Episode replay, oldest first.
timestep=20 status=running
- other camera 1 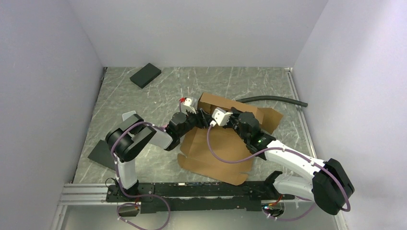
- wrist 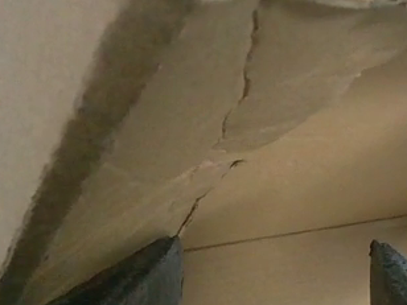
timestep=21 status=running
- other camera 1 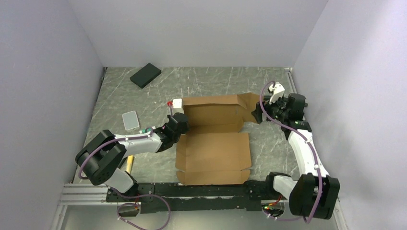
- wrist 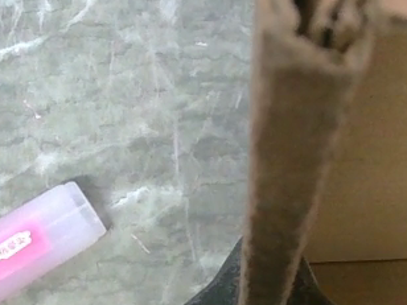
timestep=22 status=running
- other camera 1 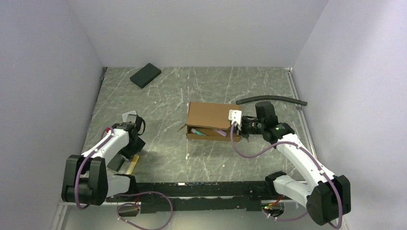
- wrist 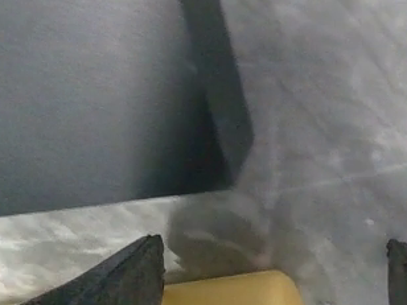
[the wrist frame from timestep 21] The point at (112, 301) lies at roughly eight inches from the camera.
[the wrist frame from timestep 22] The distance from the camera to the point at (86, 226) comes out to seven inches.
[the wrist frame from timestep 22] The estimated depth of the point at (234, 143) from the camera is five inches.
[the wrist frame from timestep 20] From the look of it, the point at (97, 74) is three inches from the camera.
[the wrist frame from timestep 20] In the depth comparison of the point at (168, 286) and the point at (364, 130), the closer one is the point at (168, 286).
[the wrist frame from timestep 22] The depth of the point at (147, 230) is six inches.
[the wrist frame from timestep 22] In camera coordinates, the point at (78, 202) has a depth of five inches.
